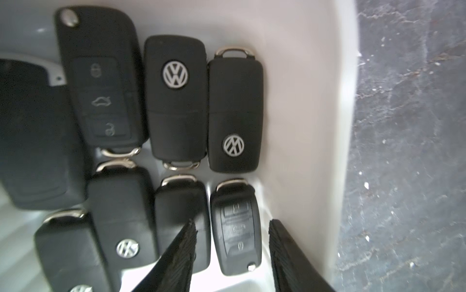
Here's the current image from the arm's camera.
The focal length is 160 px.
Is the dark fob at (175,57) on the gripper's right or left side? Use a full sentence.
With respect to the fingers, the dark fob at (175,57) is located on the left.

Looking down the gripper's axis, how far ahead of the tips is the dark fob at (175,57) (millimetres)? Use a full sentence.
Only counting the approach direction, the dark fob at (175,57) is forward of the fingertip plane by 26 mm.

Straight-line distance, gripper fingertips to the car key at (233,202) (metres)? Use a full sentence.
From the fingertips, the distance to the car key at (233,202) comes to 0.016 m.

